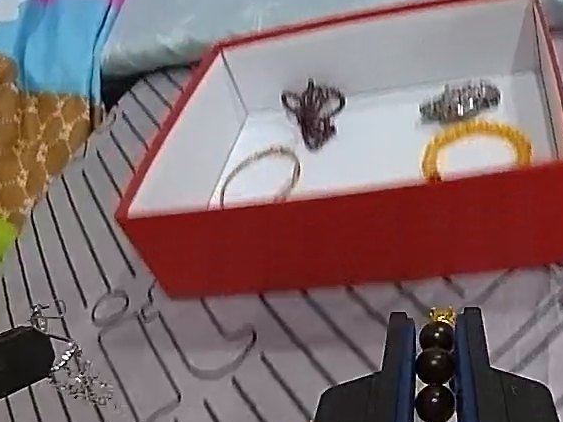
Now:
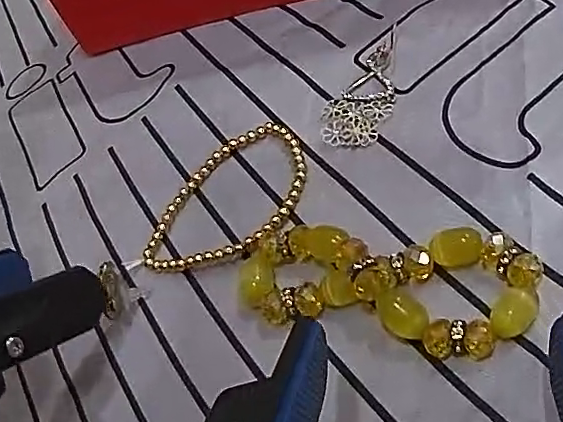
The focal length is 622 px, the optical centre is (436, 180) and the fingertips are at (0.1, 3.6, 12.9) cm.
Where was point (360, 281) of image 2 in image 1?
out of view
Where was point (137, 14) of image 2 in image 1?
[216, 275]
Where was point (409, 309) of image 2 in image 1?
out of view
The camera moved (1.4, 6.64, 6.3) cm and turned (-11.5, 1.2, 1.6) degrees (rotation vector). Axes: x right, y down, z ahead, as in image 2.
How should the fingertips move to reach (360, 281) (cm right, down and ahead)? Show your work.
In image 1: out of view, so can't triangulate
Depth ≈ 15.7 cm
Right of the camera = (x - centre x) · depth / focal length = (360 - 436) · 15.7 / 622 = -1.9 cm
Down from the camera = (y - centre y) · depth / focal length = (281 - 180) · 15.7 / 622 = 2.5 cm
From the fingertips = (right, down, depth) - fingertips = (-1.9, 2.5, 15.7) - (0.1, 3.6, 12.9) = (-2.0, -1.1, 2.8) cm
Would closing now pinch that exact spot? no
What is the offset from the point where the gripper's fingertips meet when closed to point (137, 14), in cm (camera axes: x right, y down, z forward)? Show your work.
In image 1: (216, 275)
Lens distortion: too large to triangulate
Depth ≈ 24.8 cm
Right of the camera ≈ -13.4 cm
Down from the camera ≈ -7.4 cm
From the fingertips = (right, down, depth) - fingertips = (-13.4, -7.4, 24.8) - (0.1, 3.6, 12.9) = (-13.5, -11.0, 11.9) cm
Would closing now pinch that exact spot? no
